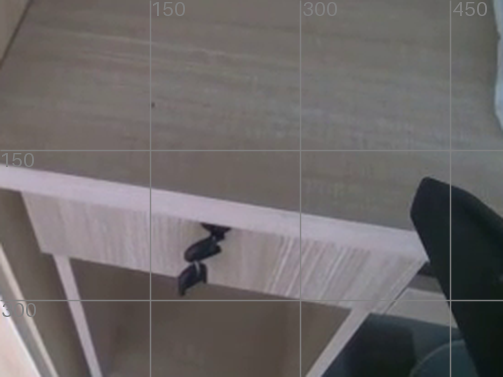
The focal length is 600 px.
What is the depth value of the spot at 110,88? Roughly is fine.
It's roughly 414mm from the lens.
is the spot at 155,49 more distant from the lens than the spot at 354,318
No.
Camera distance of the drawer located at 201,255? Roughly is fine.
412mm.
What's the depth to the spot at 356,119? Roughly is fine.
432mm.
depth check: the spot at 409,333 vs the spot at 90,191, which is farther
The spot at 409,333 is farther.
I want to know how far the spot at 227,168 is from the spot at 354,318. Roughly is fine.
Roughly 239mm.
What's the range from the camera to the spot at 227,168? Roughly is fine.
Looks like 392mm.
